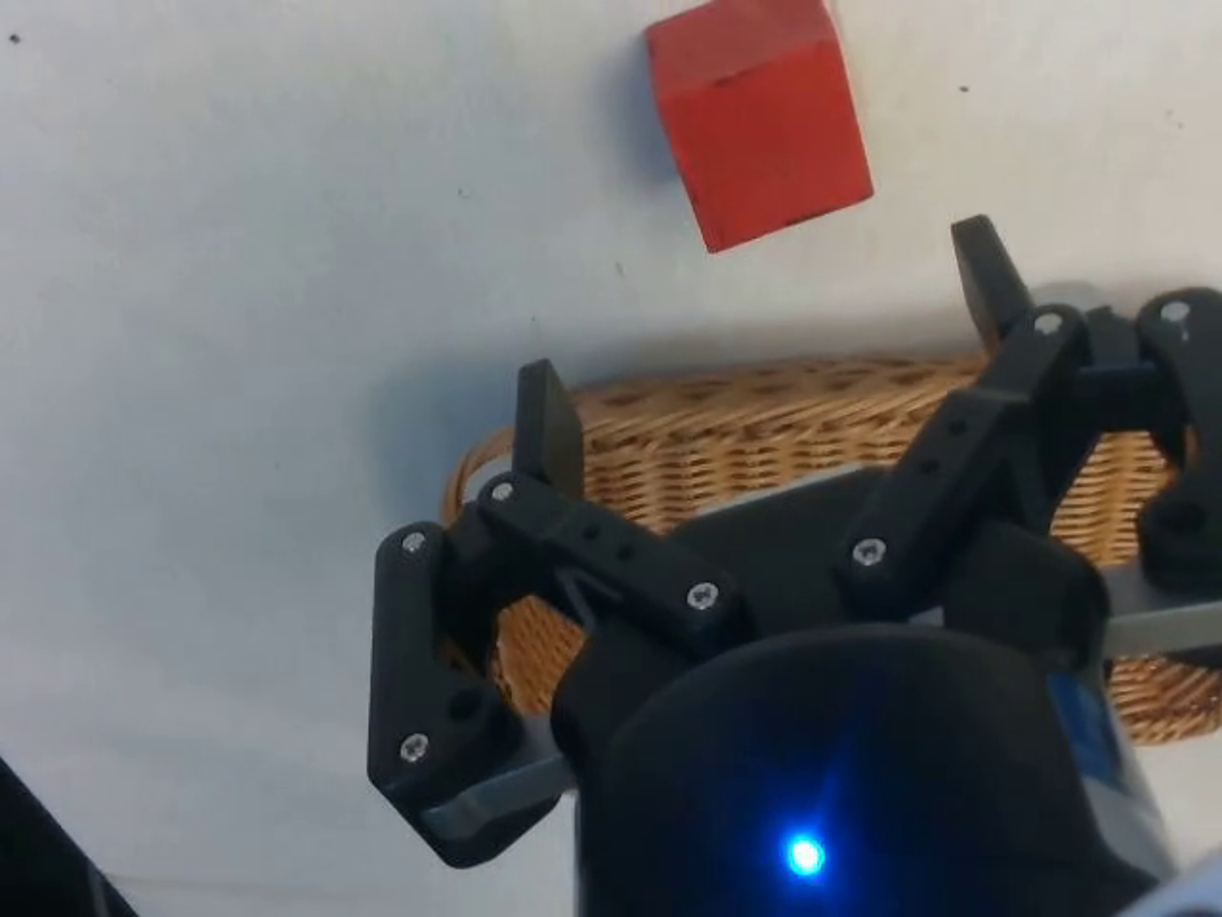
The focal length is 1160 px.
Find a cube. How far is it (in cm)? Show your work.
Location: (758, 115)
Endpoints: (671, 141), (848, 82)
Size in pixels = √((848 − 671)² + (141 − 82)²) = 187 px
True size ≈ 4.7 cm
Distance = focal length × true size ÷ size in pixels = 1160 × 4.7 ÷ 187 = 29.2 cm
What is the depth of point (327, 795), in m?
0.587
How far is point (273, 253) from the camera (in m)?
0.382
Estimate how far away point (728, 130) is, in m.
0.307
